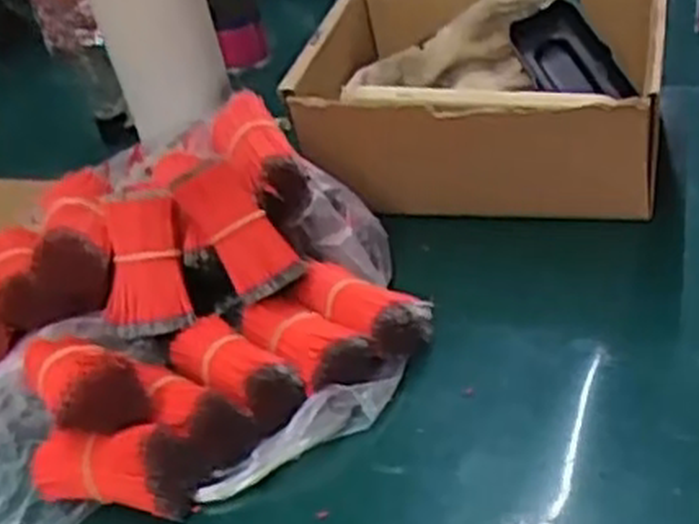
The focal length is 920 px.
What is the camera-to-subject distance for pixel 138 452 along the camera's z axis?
0.409m

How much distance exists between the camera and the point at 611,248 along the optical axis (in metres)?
0.534

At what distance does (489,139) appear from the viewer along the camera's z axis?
527 millimetres

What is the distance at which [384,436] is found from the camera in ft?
1.445

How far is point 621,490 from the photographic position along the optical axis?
0.378 metres

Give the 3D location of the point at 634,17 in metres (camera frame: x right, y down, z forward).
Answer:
(0.197, -0.168, 0.636)

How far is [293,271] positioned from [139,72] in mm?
184

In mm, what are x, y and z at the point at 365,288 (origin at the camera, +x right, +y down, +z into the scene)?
(9, 14, 487)

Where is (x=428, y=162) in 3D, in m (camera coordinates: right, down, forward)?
(0.047, -0.057, 0.546)

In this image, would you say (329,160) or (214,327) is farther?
(329,160)

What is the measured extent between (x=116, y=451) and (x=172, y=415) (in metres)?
0.029

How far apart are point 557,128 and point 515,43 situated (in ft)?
0.497

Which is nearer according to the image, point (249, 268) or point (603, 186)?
point (249, 268)

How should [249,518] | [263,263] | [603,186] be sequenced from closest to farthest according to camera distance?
[249,518] → [263,263] → [603,186]

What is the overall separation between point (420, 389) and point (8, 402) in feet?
0.639

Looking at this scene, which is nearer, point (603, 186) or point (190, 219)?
point (190, 219)

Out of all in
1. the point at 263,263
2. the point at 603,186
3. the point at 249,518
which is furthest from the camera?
the point at 603,186

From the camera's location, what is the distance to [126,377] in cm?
42.0

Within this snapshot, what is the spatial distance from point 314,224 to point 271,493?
0.505ft

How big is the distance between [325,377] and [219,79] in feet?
0.739

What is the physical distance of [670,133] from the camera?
0.615m

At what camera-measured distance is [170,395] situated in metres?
0.441

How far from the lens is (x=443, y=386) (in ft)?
1.506
